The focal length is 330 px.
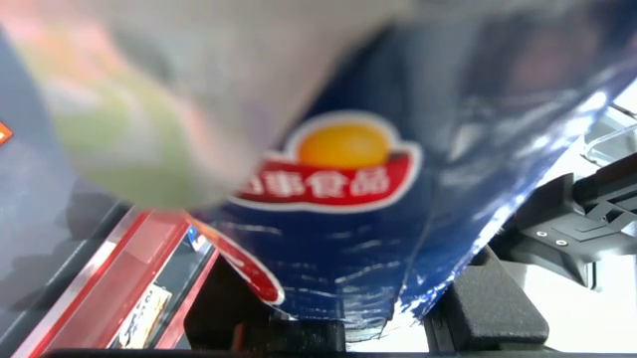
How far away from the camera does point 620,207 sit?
218 millimetres

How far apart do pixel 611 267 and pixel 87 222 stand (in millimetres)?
399

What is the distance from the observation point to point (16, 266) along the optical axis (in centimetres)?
14.3

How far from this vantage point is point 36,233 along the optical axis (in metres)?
0.150

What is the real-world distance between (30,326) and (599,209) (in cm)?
33.4

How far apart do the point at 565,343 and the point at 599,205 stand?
112mm

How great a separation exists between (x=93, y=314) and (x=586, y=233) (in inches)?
12.80

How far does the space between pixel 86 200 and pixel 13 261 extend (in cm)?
3.8

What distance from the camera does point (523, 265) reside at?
27.6 centimetres

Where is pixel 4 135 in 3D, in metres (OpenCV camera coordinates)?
(-0.155, -0.024, 0.158)

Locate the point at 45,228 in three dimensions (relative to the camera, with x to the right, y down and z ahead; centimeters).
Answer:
(-13.0, 2.1, 15.2)

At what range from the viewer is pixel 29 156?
161 mm

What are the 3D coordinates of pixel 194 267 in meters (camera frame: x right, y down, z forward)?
(-0.191, 0.129, 0.500)

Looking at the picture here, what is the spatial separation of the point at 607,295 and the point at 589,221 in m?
0.094

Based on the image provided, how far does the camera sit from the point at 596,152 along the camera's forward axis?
39.21 inches

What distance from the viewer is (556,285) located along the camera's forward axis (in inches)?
10.65

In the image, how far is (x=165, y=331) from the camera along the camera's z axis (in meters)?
0.434

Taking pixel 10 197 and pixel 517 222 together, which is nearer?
pixel 10 197

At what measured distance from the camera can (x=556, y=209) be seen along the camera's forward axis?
0.240m
